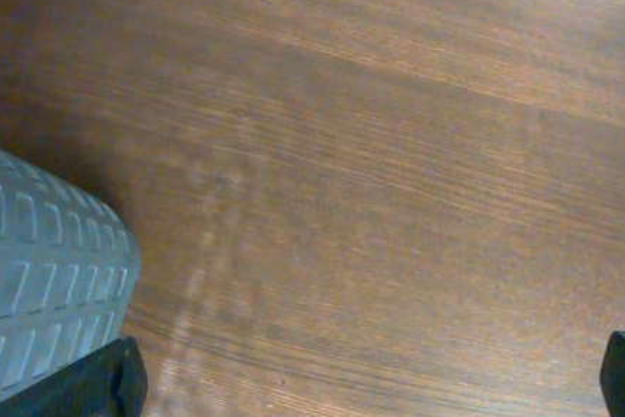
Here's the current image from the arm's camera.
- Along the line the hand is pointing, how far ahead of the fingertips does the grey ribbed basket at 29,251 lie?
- 11.8 cm along the approach axis.
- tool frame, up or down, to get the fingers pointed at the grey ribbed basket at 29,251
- The gripper should go down.
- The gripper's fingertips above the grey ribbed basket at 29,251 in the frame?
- No.
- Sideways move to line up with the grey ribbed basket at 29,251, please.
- That's 16.8 cm left.
